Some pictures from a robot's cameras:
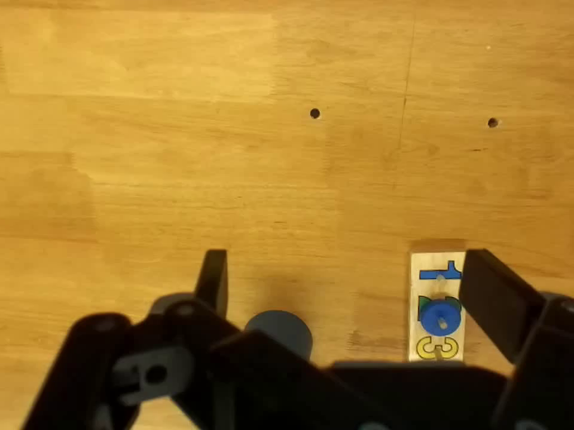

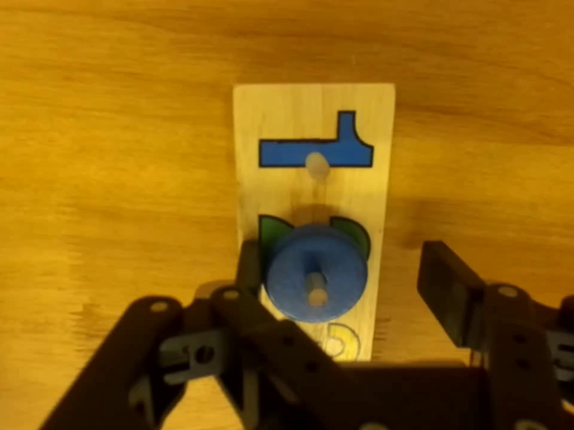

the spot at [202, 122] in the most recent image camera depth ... 15.9 centimeters
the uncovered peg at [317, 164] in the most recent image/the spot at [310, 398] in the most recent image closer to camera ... The spot at [310, 398] in the most recent image
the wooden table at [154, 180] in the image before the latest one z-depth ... 44.6 centimeters
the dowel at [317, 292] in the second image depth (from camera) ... 15.2 centimeters
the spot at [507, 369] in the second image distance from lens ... 8.7 centimeters
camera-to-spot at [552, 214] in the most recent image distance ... 17.9 centimeters
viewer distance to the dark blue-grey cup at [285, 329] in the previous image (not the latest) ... 44.7 centimeters
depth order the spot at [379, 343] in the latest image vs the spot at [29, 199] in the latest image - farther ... The spot at [379, 343] in the latest image
